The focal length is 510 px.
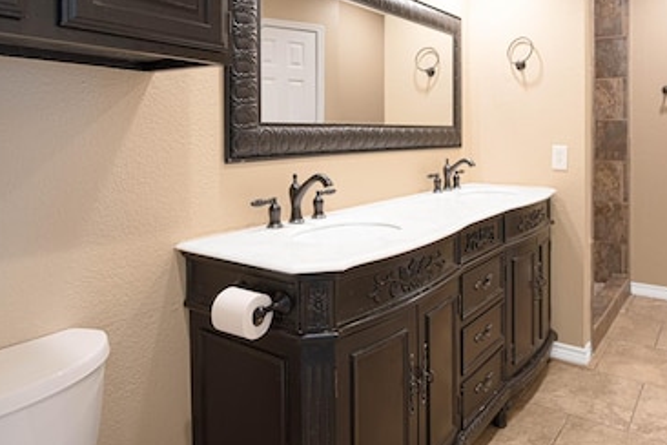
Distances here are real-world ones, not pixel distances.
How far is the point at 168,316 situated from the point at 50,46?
797mm

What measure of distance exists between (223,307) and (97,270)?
0.35 meters

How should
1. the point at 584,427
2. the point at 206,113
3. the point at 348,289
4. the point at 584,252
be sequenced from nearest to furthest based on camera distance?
the point at 348,289
the point at 206,113
the point at 584,427
the point at 584,252

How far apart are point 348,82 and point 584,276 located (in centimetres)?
169

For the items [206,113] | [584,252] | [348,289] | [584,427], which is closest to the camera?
[348,289]

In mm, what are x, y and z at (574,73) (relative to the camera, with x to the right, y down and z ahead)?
(1288, -792, 2517)

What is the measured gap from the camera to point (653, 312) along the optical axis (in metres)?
3.45

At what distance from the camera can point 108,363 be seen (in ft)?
4.79

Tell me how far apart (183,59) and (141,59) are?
9.7 inches

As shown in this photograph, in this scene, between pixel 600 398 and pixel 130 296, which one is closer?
pixel 130 296

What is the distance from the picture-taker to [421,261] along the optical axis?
1.55 metres

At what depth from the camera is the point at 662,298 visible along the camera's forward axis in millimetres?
3688

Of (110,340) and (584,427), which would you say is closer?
(110,340)

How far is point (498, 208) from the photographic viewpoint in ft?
6.59

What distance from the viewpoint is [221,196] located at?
1683 mm

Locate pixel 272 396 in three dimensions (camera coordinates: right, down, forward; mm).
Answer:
(-145, 437, 1391)

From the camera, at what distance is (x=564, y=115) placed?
2.59 metres

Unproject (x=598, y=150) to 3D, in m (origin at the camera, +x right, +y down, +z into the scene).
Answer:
(2.10, -0.57, 3.76)

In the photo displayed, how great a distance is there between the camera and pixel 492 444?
216 centimetres

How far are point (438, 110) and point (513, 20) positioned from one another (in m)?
0.72

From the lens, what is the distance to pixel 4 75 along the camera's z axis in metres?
1.19

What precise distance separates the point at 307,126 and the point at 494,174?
1.47 m
